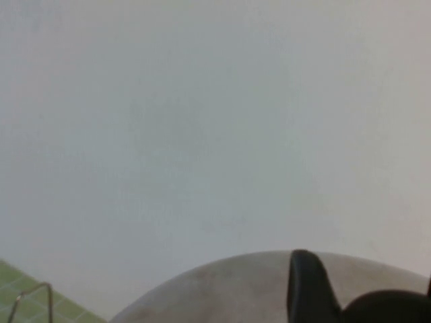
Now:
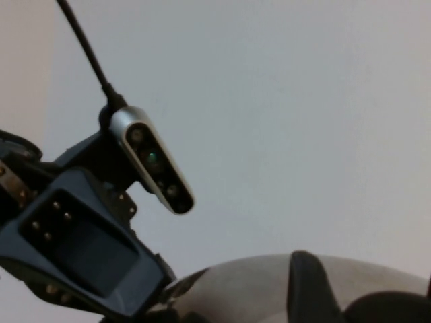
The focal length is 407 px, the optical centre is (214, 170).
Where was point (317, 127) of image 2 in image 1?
[136, 21]
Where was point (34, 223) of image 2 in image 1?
moved
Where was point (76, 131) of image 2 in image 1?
out of view
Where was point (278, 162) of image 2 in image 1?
[96, 61]
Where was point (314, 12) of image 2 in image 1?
out of view
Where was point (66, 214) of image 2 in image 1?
moved
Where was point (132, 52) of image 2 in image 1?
out of view
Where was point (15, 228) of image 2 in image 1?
moved
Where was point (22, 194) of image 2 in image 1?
moved
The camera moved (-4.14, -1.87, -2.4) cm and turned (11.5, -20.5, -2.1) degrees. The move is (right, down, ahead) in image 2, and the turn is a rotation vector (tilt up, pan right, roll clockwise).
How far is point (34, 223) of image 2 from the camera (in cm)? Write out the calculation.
Same point in image 1: it moved, so can't triangulate
Estimated depth ≈ 16.6 cm
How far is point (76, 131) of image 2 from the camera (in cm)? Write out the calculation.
Same point in image 1: out of view, so can't triangulate
Estimated depth ≈ 66.9 cm
